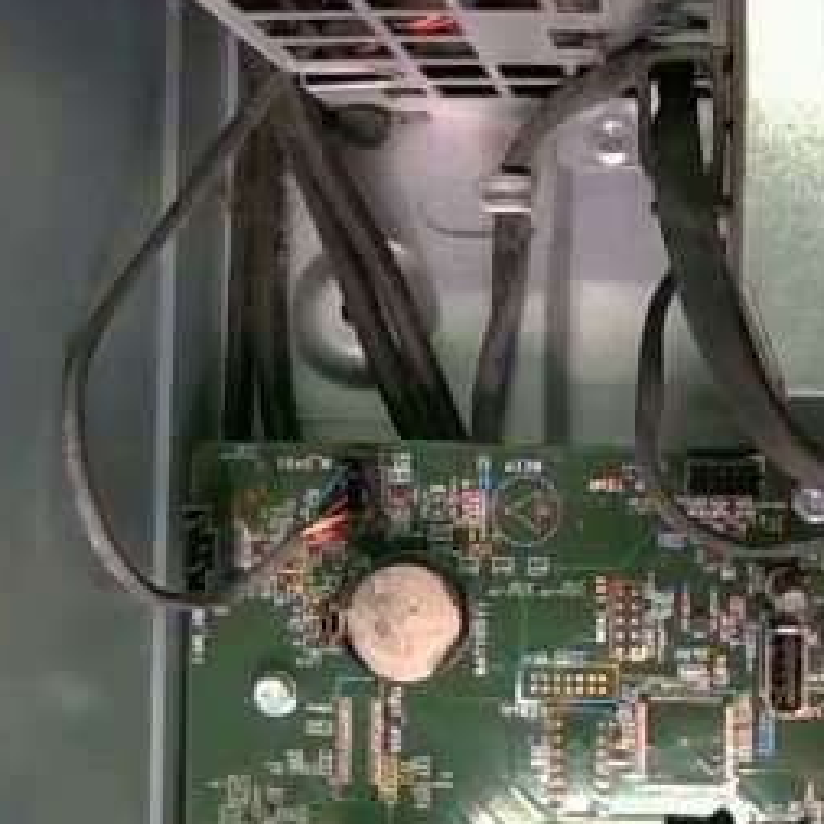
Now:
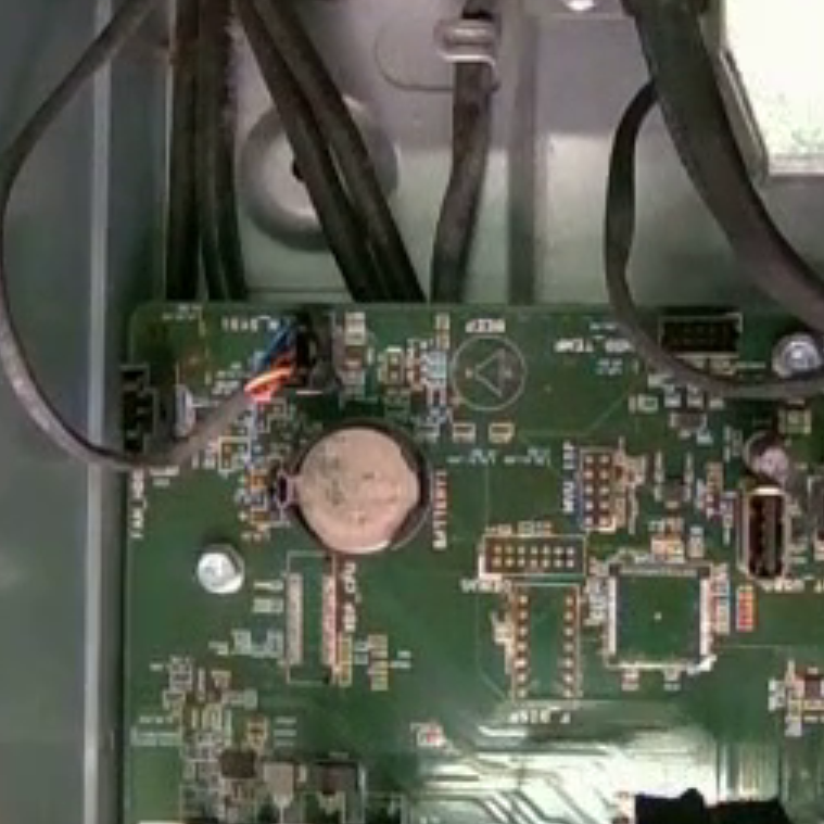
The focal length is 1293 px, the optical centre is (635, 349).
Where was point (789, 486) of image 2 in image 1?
[809, 620]
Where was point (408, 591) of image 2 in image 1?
[450, 715]
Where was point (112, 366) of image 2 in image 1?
[176, 505]
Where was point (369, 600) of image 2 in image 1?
[414, 724]
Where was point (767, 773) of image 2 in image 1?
out of view
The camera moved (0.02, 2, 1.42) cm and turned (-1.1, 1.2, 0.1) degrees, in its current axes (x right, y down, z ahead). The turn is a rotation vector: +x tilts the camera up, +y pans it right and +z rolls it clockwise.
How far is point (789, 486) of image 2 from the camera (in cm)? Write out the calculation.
Same point in image 1: (809, 620)
Lens distortion: small
With the camera's turn undone = (809, 620) rotated by (1.1, -1.2, -0.1) degrees = (781, 593)
Disparity in y = 593 - 486 = 107 px
Pixels from centre = 593 - 349 = 244 px
Depth = (focal length * move down - pixels from centre * move ahead) / disparity = (1293 * 2 - 244 * 1.42) / 107 = (2586 - 346.48) / 107 = 2239.52 / 107 = 20.9 cm
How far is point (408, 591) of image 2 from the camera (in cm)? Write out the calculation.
Same point in image 1: (450, 715)
Lens distortion: small
With the camera's turn undone = (450, 715) rotated by (1.1, -1.2, -0.1) degrees = (424, 690)
Disparity in y = 690 - 591 = 99 px
Pixels from centre = 690 - 349 = 341 px
Depth = (focal length * move down - pixels from centre * move ahead) / disparity = (1293 * 2 - 341 * 1.42) / 99 = (2586 - 484.22) / 99 = 2101.78 / 99 = 21.2 cm
